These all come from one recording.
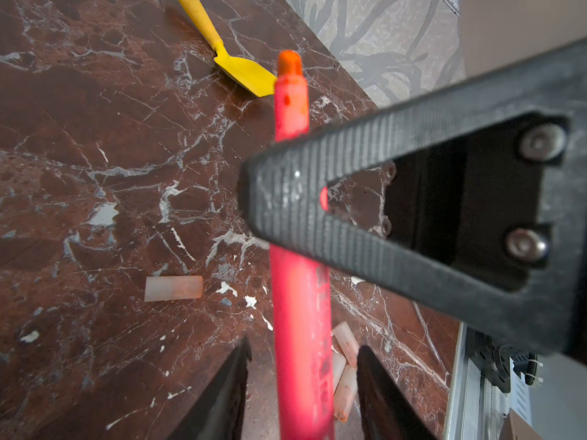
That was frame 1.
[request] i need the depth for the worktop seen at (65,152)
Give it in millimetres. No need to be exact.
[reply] 194
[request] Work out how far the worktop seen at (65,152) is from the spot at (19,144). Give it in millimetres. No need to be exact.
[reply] 24
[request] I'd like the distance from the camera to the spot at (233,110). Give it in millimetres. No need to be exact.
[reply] 310
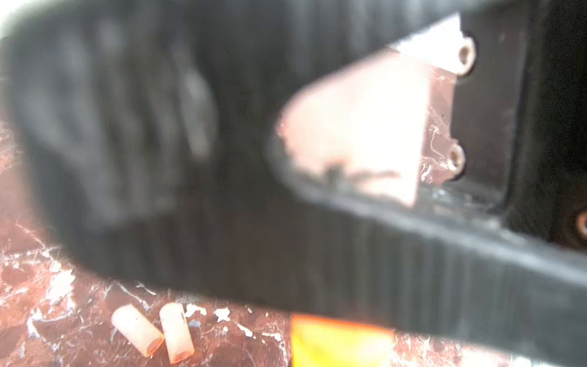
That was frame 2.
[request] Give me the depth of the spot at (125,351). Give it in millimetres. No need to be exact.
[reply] 223
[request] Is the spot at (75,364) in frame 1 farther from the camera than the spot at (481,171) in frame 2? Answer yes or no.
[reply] yes
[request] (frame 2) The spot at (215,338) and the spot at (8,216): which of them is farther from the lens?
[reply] spot at (8,216)
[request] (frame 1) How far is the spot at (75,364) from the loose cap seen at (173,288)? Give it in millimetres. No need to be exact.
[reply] 59
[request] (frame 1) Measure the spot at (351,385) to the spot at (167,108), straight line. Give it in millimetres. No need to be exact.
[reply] 300
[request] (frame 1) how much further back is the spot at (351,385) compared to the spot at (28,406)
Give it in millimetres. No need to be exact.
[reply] 73
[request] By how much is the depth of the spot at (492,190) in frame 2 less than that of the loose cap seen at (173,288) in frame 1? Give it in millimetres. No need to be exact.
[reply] 118
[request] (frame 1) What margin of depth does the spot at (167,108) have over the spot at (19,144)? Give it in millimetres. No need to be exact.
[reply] 78
